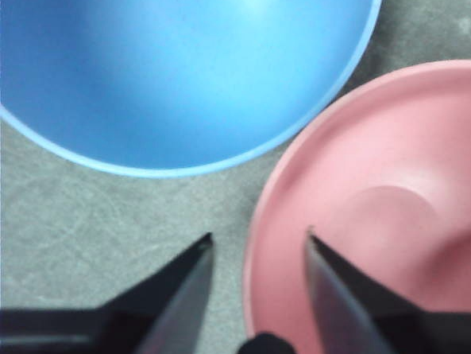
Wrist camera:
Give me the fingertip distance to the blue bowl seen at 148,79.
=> 3.7 inches
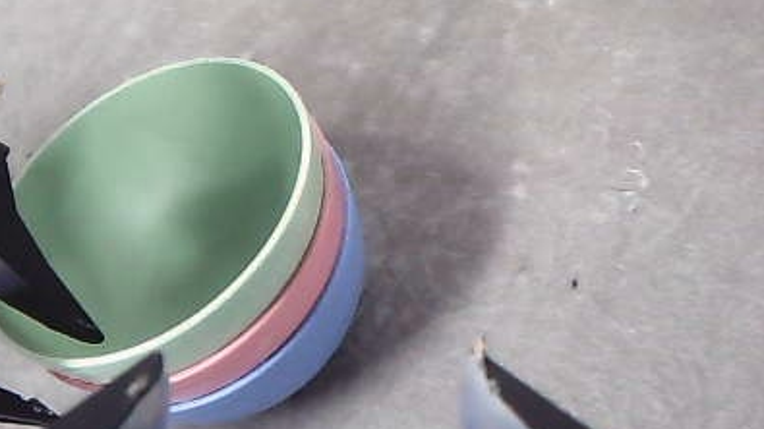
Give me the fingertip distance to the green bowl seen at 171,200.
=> 11.8 inches
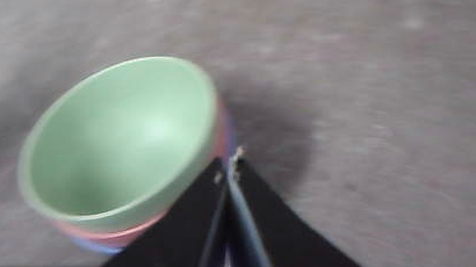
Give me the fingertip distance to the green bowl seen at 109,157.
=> 13.2 inches
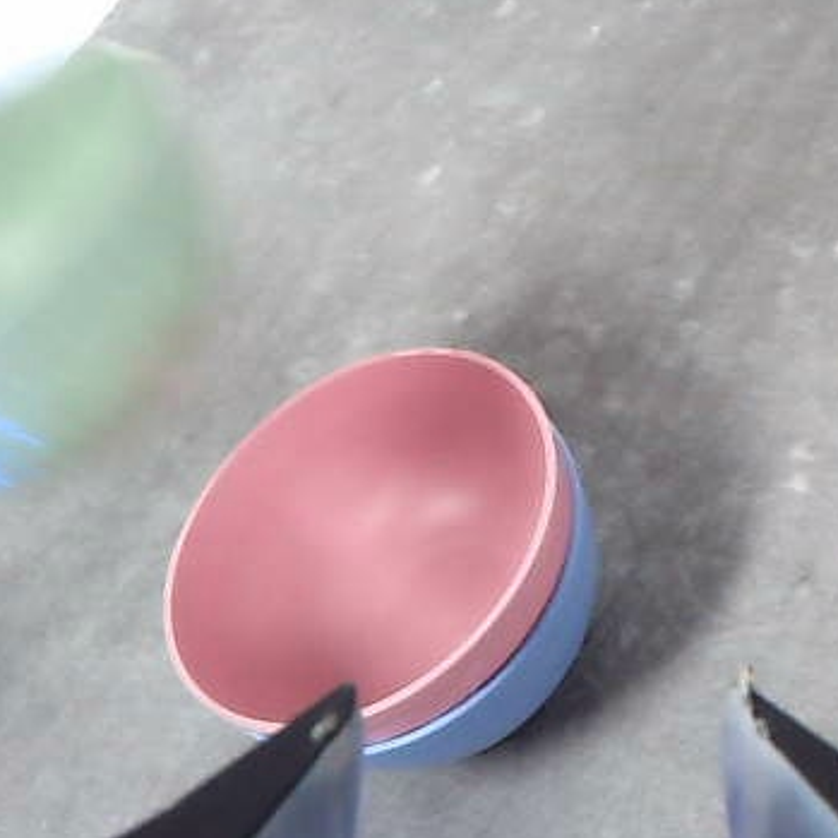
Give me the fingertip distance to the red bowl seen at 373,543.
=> 12.0 inches
